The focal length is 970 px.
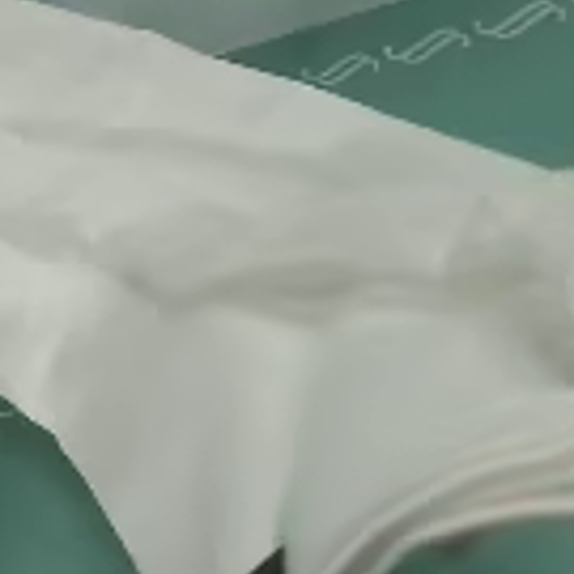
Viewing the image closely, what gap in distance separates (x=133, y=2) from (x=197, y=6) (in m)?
0.032

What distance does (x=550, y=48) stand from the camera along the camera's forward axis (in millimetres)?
355

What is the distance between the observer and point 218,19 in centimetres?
41.5

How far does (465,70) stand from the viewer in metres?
0.369

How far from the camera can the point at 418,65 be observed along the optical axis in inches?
14.84

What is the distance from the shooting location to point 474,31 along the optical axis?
367 millimetres

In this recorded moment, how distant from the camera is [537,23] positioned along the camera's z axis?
1.169 feet

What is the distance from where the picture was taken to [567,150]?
352 mm

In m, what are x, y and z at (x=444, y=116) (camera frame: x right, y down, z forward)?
(0.059, -0.063, 0.372)

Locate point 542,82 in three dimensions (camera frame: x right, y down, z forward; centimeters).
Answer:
(9.1, -7.2, 35.6)

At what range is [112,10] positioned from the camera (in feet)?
1.438

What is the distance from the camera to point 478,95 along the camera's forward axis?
0.367 meters

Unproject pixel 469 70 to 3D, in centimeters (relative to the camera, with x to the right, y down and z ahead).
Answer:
(6.7, -7.9, 36.8)

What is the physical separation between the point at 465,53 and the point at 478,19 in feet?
0.041
